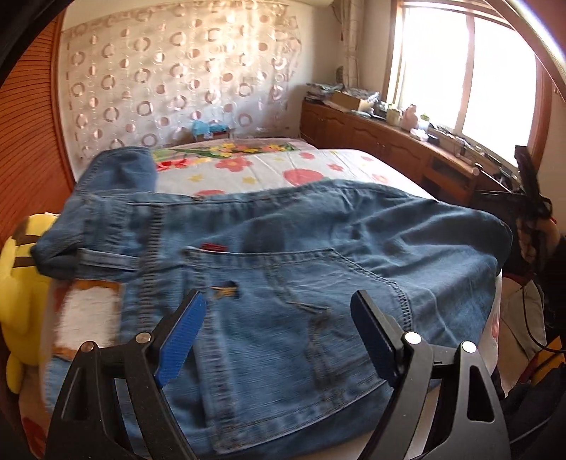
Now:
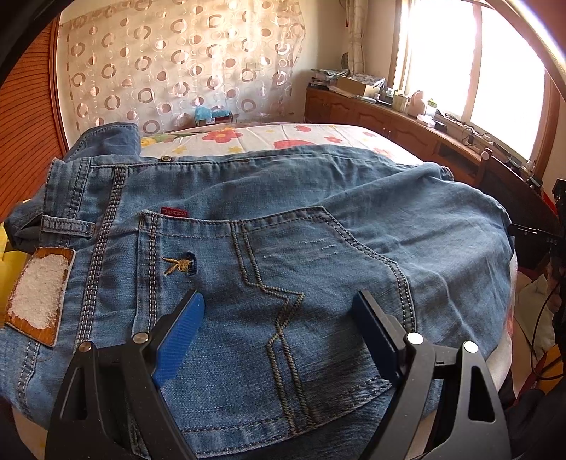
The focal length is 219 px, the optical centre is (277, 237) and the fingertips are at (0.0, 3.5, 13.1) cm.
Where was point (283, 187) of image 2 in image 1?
[304, 218]
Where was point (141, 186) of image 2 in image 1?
[179, 224]
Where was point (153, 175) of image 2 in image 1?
[188, 213]
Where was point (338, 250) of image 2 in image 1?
[350, 276]
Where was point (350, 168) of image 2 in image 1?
[357, 199]
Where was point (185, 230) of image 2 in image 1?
[226, 263]
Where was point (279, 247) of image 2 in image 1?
[305, 280]
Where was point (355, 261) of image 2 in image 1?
[364, 283]
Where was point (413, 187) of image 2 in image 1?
[413, 217]
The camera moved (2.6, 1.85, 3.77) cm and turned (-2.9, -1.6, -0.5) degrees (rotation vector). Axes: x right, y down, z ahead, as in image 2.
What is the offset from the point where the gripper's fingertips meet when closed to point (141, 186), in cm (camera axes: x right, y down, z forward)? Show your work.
Match in image 1: (179, 224)
Lens distortion: too large to triangulate
Depth by eye ~ 14.9 cm
Right of the camera ~ -11.0 cm
Down from the camera ~ -4.1 cm
From the fingertips = (right, down, depth) - fingertips = (-11.0, -4.1, 14.9) - (0.0, 3.5, 13.1) = (-11.0, -7.6, 1.8) cm
Between the fingers? no
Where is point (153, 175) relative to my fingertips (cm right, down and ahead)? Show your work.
Match in image 1: (188, 213)
Lens distortion: too large to triangulate
Depth by eye ~ 15.5 cm
Right of the camera ~ -10.3 cm
Down from the camera ~ -5.1 cm
From the fingertips = (right, down, depth) - fingertips = (-10.3, -5.1, 15.5) - (0.0, 3.5, 13.1) = (-10.3, -8.6, 2.4) cm
Between the fingers? no
